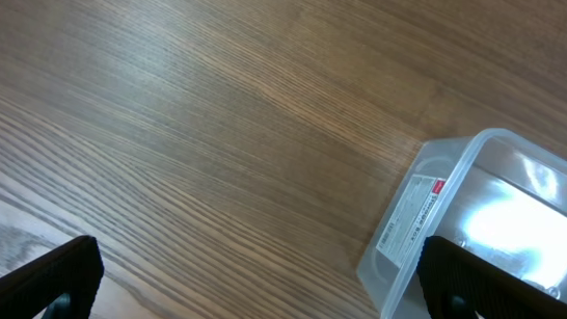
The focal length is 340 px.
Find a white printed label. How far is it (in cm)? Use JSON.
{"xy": [413, 208], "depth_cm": 30.0}
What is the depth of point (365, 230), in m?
0.349
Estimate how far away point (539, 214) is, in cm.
35.7
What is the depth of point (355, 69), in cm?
34.9
